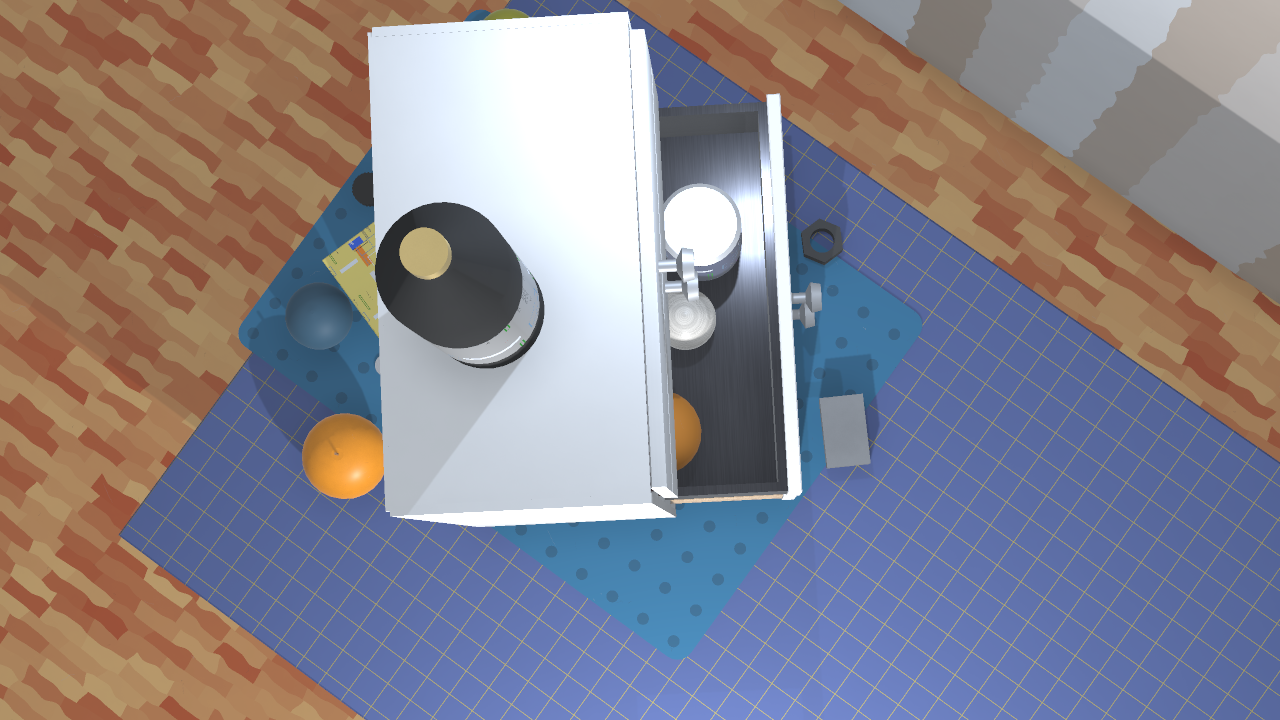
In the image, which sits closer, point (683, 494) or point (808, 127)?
point (683, 494)

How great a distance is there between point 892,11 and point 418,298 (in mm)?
1595

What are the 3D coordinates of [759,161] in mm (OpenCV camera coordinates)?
(112, -186, 1995)

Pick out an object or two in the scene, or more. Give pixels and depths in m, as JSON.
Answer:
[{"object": "can", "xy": [703, 228], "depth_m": 1.887}, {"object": "cap", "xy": [364, 189], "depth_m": 2.145}]

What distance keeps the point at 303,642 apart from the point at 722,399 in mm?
499

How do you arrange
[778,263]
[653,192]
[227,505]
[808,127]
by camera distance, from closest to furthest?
1. [653,192]
2. [778,263]
3. [227,505]
4. [808,127]

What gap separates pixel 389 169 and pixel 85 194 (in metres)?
1.464

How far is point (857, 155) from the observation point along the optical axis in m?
2.917

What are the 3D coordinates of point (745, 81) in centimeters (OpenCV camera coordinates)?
(14.5, -38.3, 293.5)

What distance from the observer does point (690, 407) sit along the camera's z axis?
1.934 m

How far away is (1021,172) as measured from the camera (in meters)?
2.903

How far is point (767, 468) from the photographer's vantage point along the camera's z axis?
1.974 m

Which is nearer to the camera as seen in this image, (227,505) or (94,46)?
(227,505)

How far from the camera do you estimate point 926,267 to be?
6.971 feet

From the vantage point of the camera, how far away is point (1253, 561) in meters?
2.081

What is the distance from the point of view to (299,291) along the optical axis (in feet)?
6.892

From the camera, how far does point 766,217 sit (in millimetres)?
1901

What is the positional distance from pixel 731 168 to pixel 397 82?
18.07 inches
